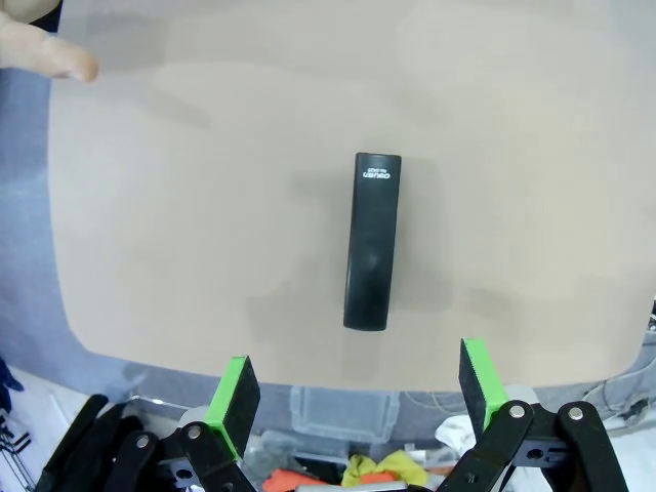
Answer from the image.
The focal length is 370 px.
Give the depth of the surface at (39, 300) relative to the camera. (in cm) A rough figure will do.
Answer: 145 cm.
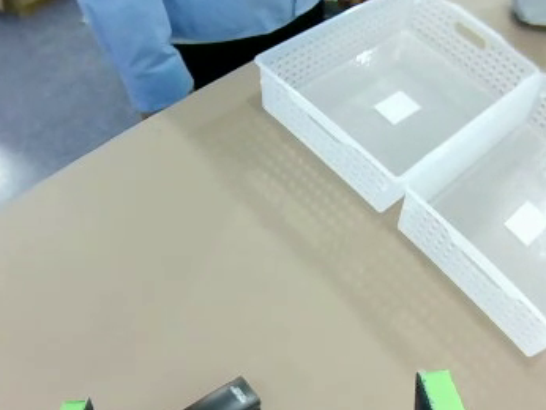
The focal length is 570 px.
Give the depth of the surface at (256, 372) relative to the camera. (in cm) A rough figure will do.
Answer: 50 cm.
